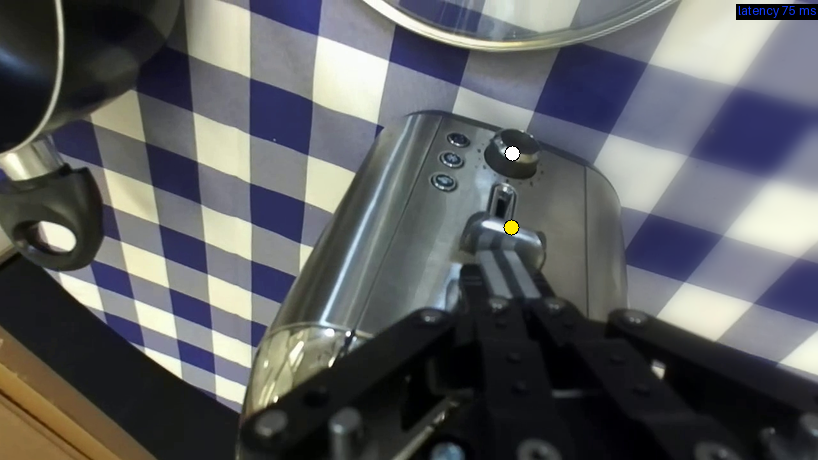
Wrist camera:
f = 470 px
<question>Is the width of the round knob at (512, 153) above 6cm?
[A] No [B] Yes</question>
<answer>[A] No</answer>
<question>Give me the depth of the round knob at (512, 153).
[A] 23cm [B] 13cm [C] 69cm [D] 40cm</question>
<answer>[A] 23cm</answer>
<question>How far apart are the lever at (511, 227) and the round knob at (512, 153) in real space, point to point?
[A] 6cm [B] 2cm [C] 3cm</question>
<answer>[A] 6cm</answer>
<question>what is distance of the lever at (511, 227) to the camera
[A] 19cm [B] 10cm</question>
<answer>[A] 19cm</answer>
